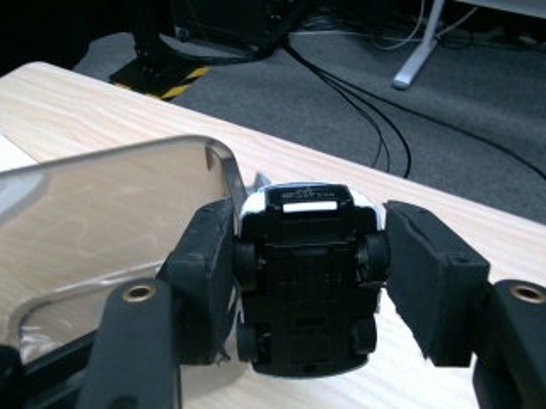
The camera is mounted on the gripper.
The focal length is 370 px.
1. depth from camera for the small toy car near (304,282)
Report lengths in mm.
97 millimeters.
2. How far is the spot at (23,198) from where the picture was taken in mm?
267 millimeters.
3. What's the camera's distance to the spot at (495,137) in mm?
1394 millimeters.
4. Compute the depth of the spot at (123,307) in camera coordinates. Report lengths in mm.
63 millimeters.
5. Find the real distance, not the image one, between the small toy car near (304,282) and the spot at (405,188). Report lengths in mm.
342 millimeters.
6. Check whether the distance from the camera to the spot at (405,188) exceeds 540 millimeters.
No.
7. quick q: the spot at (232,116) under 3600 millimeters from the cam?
Yes.
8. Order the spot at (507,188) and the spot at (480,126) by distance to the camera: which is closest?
The spot at (507,188).
